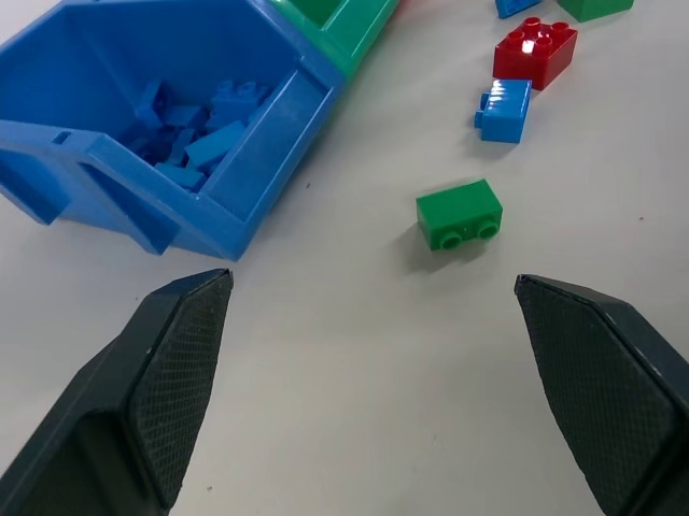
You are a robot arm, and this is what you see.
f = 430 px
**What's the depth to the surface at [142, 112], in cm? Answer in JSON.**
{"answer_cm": 26.1}

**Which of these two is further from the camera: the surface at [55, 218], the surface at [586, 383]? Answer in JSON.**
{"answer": "surface at [55, 218]"}

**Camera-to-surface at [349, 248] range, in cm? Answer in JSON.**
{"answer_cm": 19.9}

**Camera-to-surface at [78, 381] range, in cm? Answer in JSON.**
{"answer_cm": 6.1}

